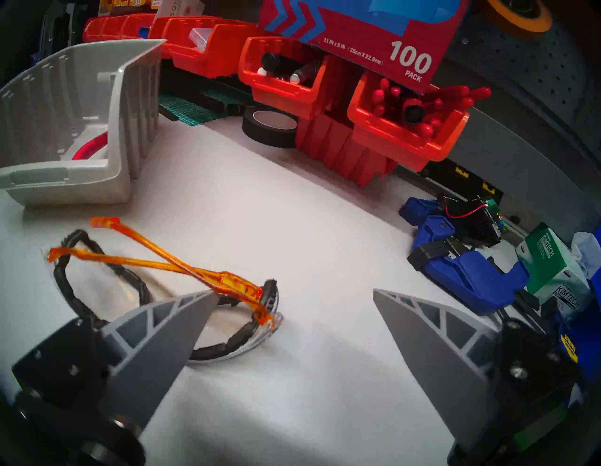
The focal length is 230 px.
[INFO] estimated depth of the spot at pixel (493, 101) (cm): 27.3
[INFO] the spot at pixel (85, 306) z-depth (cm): 13.3
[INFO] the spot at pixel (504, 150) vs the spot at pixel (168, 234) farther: spot at pixel (504, 150)
